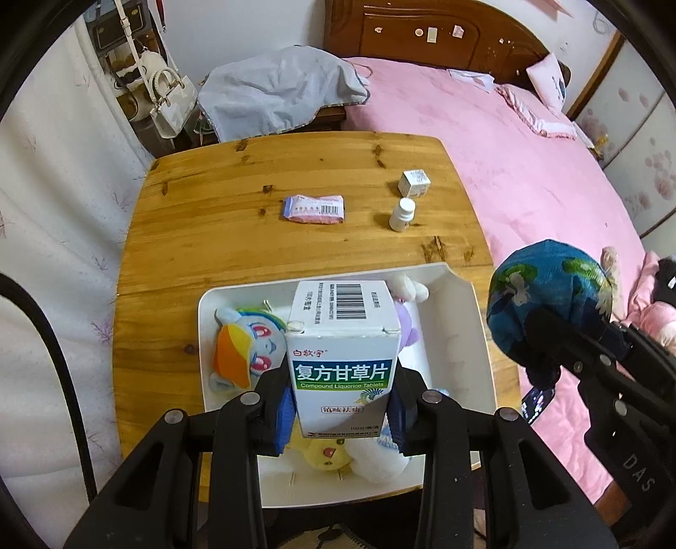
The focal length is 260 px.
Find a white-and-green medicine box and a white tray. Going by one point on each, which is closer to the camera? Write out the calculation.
White-and-green medicine box: pixel (343, 332), depth: about 7.2 cm
White tray: pixel (451, 359), depth: about 32.0 cm
Depths: 7.2 < 32.0
Closer to the camera: white-and-green medicine box
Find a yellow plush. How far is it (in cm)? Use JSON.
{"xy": [327, 454], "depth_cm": 23.3}
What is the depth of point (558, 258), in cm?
8.8
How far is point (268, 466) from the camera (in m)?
0.26
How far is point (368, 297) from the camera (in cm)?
8.8
